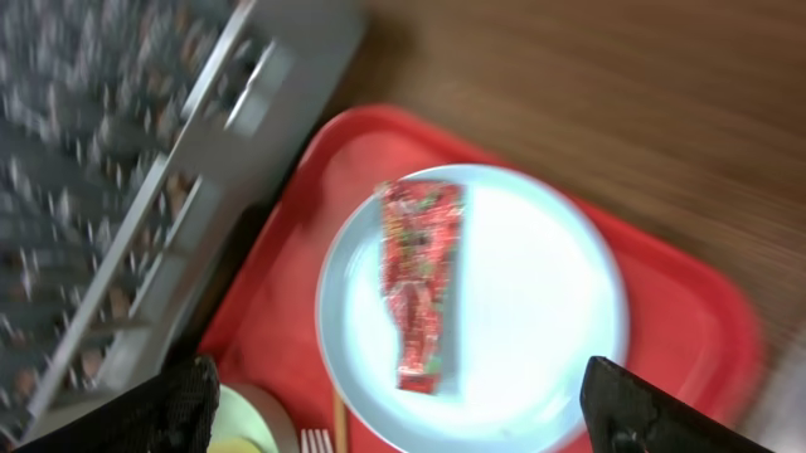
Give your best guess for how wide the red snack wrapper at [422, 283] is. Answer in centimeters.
4.1 centimeters or so.

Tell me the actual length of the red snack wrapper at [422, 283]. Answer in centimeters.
Approximately 13.4 centimeters.

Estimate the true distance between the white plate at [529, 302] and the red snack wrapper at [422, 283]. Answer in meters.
Close to 0.068 meters.

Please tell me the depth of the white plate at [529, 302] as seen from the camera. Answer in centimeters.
Roughly 25.6 centimeters from the viewpoint.

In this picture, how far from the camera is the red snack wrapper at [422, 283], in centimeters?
26.1 centimeters.

